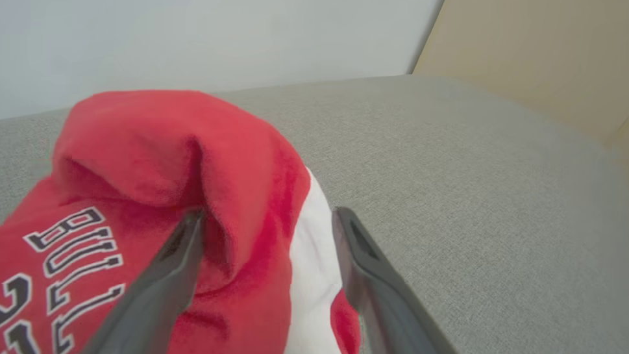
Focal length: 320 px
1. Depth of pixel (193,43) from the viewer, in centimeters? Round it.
47
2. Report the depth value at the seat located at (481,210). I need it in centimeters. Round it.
31
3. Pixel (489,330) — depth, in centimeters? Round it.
21
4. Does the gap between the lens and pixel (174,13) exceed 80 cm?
no
